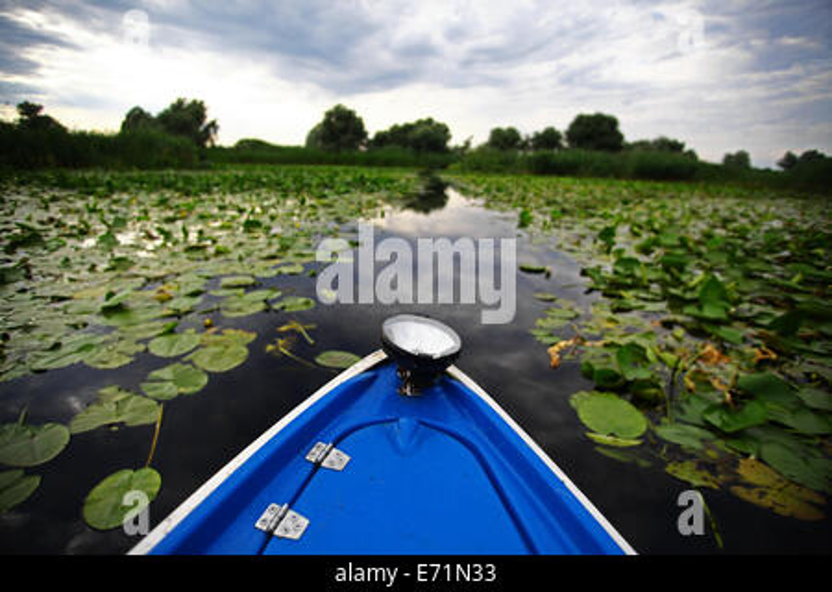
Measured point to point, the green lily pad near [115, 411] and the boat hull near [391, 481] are 90.4 centimetres apart.
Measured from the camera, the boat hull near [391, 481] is 81.8 centimetres away.
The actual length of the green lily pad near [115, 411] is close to 25.5 centimetres.
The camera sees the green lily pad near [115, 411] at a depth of 117.0 centimetres.
